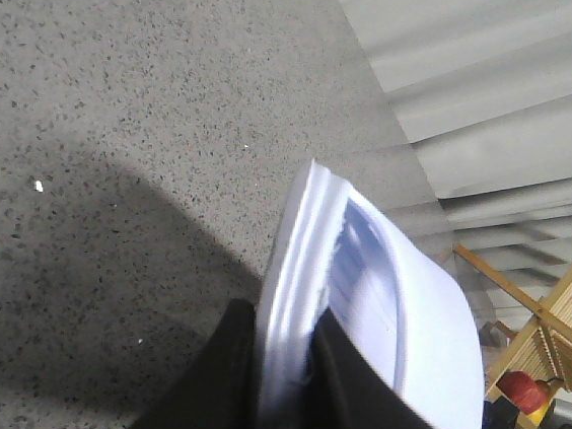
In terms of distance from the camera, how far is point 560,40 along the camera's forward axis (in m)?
0.664

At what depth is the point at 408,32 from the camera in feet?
2.136

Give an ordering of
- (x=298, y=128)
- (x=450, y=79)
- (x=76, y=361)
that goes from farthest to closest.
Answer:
(x=450, y=79), (x=298, y=128), (x=76, y=361)

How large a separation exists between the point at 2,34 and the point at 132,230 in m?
0.097

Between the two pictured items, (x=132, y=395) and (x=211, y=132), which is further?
(x=211, y=132)

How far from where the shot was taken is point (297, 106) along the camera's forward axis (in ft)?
1.420

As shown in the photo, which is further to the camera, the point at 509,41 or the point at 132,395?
the point at 509,41

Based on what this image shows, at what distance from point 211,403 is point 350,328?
82 millimetres

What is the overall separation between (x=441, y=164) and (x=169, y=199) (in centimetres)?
69.7

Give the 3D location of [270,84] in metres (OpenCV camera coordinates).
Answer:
(-0.012, -0.103, 0.392)

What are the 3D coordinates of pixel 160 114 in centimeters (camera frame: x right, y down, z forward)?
(-6.8, -5.4, 26.8)

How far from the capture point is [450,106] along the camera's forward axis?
74.1cm

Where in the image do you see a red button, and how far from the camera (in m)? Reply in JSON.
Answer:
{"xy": [522, 390], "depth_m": 0.880}

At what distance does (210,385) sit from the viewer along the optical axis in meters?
0.079

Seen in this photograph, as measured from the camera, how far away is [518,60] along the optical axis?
69.0 cm

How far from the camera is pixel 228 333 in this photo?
0.095 metres

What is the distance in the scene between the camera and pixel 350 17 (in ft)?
2.100

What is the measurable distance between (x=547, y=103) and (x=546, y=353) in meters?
0.502
